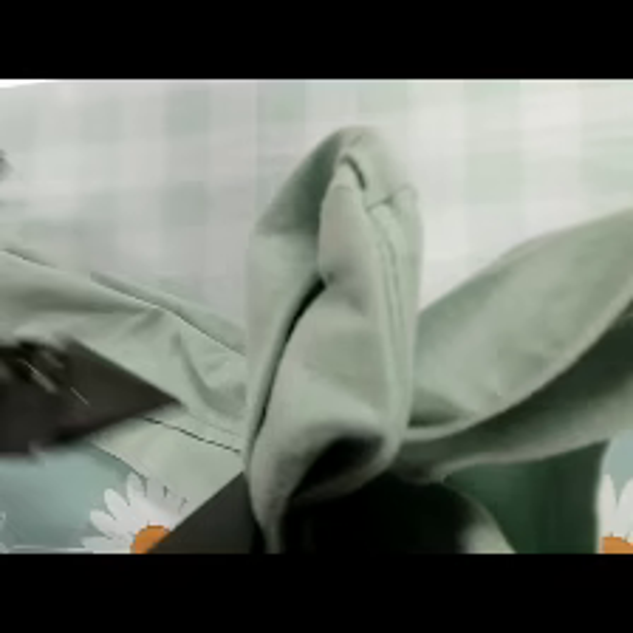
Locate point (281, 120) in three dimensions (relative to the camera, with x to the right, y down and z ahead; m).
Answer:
(0.005, -0.188, 0.525)

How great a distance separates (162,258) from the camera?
0.532m

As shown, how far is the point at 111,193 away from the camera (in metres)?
0.551

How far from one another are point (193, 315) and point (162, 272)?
0.172 feet

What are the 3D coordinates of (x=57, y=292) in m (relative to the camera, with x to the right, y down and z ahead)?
(-0.171, -0.047, 0.512)

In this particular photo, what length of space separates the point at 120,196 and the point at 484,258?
301 millimetres

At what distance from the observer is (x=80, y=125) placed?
1.858 feet

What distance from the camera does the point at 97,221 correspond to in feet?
1.804

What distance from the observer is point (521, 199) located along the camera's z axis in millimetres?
474

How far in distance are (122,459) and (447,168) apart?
32.5cm

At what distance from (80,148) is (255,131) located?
0.157 m

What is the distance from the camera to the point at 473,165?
48.5 cm

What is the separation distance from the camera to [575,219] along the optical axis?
18.23 inches

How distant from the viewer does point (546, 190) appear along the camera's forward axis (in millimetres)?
470

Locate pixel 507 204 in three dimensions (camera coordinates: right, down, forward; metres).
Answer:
(0.170, -0.108, 0.475)

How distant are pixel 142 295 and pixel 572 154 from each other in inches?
13.32

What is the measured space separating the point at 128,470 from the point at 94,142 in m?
0.287

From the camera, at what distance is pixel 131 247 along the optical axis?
0.540m
